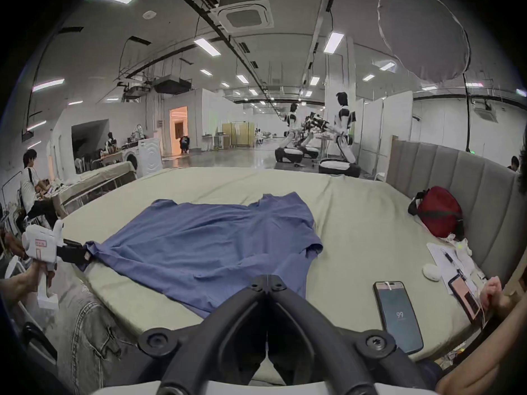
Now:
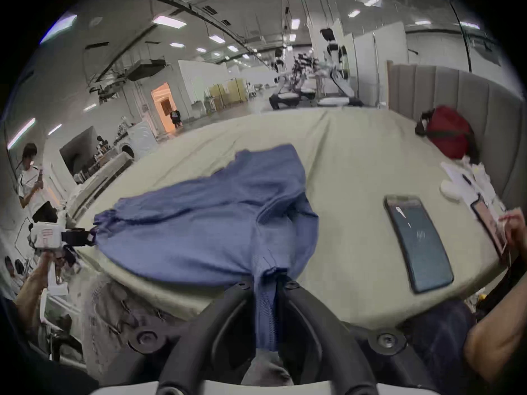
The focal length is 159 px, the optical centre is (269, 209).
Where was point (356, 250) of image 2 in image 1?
[348, 323]
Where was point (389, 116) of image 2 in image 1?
[386, 192]
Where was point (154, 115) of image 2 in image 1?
[165, 134]
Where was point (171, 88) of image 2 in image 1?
[189, 114]
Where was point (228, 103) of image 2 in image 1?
[236, 144]
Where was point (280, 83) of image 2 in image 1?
[288, 137]
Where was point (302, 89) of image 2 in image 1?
[306, 147]
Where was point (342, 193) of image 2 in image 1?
[340, 273]
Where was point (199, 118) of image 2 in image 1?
[205, 151]
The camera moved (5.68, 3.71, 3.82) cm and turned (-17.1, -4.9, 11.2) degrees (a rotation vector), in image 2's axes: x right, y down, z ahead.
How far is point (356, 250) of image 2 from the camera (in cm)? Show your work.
Match in image 1: (348, 323)
Lens distortion: too large to triangulate
Depth by eye ≈ 17.8 cm
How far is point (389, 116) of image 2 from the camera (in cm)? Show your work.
Match in image 1: (386, 192)
Lens distortion: too large to triangulate
Depth by eye ≈ 60.4 cm
